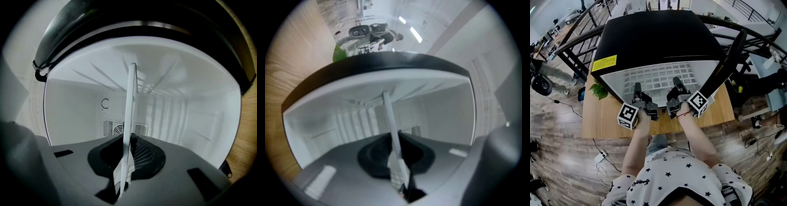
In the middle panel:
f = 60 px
Between point (387, 96) and point (447, 123), the one lying at greater depth is point (447, 123).
Point (367, 131) sits 22.9cm from the camera.
Between point (401, 114) and the shelf at (388, 117), the one closer to the camera is the shelf at (388, 117).
The camera depth at point (421, 134) is 27.1cm.
The distance separating the shelf at (388, 117) and point (447, 123) is roughly 21.4cm.
